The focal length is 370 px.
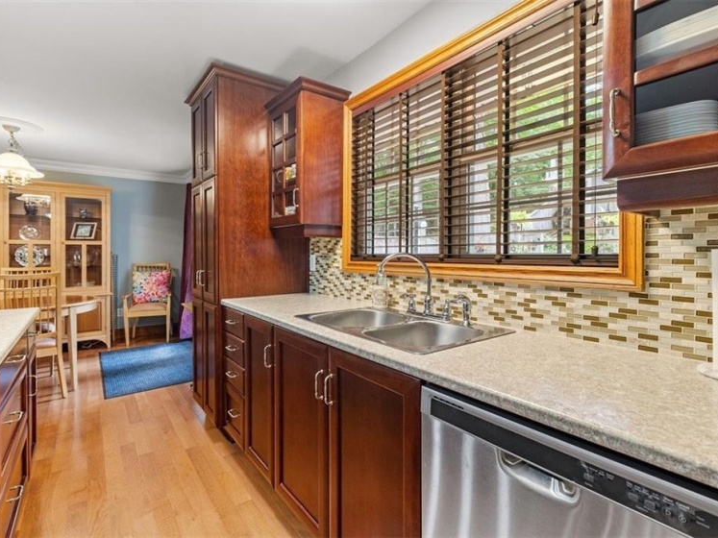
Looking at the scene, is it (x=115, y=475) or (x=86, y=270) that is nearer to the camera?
(x=115, y=475)

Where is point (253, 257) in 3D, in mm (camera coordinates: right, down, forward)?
(-707, -74, 2409)

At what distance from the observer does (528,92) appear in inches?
57.0

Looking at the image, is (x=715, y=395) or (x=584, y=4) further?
(x=584, y=4)

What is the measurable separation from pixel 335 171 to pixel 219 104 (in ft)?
2.78

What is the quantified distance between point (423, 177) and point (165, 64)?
1.82 metres

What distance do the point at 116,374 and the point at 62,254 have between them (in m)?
1.90

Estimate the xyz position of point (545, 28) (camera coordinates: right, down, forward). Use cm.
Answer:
(69, -90, 139)

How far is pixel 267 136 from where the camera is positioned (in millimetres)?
2488

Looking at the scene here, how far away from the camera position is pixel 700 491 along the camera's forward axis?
0.57 m

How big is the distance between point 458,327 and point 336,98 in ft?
5.30

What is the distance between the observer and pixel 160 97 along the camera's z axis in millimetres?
2756

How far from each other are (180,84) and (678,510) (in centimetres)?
316

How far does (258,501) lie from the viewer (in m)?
1.76

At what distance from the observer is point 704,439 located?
622 mm

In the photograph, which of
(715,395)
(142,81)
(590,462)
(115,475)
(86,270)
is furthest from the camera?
(86,270)

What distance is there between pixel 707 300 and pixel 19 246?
5.77 metres

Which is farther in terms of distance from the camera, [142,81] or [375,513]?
[142,81]

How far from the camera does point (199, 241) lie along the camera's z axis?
8.47ft

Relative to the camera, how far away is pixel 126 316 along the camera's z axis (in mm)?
4390

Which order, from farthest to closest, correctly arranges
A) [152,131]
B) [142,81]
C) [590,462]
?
[152,131] > [142,81] > [590,462]

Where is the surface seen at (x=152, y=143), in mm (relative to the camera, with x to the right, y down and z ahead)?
(-2220, -1346, 3834)

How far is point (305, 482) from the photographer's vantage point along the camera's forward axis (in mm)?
1482
